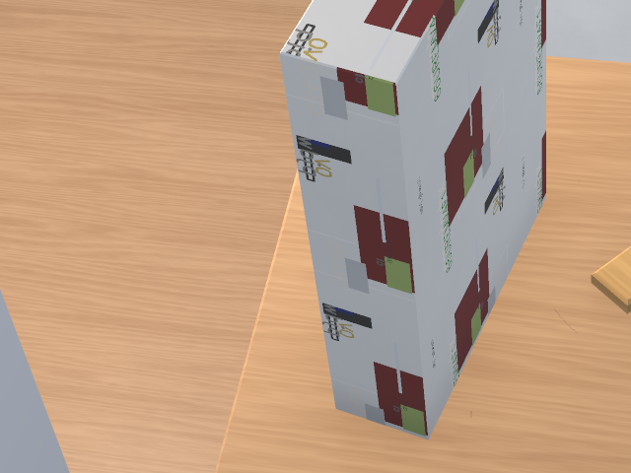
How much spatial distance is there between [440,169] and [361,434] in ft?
0.652

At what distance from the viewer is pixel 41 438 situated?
1.730 m

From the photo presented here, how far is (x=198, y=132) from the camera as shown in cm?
224.7

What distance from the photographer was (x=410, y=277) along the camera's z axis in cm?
92.9

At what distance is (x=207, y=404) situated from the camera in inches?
79.05

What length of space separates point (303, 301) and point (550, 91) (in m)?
0.219

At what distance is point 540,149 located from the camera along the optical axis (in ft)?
3.593

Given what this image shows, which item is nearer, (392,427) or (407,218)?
(407,218)

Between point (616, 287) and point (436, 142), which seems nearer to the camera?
point (436, 142)

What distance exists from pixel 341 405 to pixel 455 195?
0.535ft

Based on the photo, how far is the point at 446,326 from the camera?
39.82 inches

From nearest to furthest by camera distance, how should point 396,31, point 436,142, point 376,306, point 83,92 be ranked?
point 396,31 < point 436,142 < point 376,306 < point 83,92

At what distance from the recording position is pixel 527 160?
107.4 centimetres

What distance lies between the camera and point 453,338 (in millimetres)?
1032

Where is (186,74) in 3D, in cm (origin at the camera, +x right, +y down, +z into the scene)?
(-15.6, -19.7, 230.8)

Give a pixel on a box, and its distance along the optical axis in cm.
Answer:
(414,184), 88.6 cm

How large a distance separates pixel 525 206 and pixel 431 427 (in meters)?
0.146

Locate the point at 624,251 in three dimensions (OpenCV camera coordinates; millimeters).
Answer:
(179, 9, 1098)
